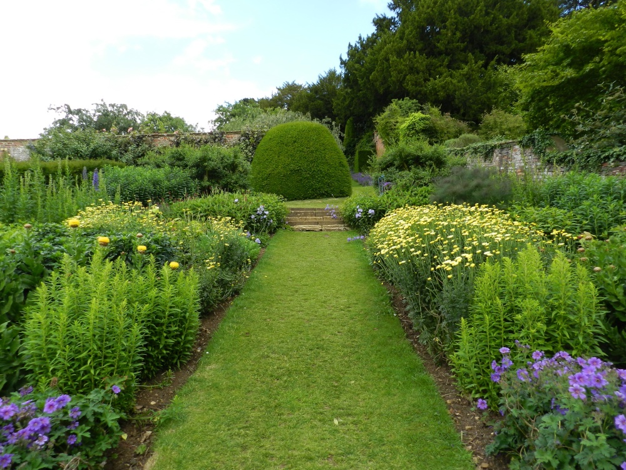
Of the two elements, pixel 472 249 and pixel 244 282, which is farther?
pixel 244 282

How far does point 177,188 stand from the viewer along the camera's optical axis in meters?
10.5

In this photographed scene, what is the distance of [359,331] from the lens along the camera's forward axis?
13.1ft

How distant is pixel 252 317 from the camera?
441 centimetres

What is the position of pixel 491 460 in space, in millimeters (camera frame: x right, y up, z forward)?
(1080, -1363, 2191)

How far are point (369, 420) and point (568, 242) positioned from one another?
290cm

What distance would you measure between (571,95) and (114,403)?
13.2 m

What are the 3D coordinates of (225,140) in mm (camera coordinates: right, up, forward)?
(-4191, 4551, 17406)

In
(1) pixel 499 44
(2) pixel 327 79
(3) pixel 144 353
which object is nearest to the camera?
(3) pixel 144 353

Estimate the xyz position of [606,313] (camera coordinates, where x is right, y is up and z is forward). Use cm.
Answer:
(197, -53, 243)

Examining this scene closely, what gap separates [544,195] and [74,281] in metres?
6.30

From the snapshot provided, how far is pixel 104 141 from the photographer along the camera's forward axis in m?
16.5

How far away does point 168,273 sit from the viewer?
3223 millimetres

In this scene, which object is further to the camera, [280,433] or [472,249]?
[472,249]

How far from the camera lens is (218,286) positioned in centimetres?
473

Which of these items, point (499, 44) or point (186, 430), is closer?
point (186, 430)

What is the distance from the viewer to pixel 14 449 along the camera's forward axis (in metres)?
1.62

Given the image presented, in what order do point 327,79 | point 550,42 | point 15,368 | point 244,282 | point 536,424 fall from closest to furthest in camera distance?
1. point 536,424
2. point 15,368
3. point 244,282
4. point 550,42
5. point 327,79

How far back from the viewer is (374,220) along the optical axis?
8.62m

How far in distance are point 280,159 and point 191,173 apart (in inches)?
117

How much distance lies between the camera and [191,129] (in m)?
36.1

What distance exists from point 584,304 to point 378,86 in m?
25.5

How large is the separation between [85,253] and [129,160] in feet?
47.9
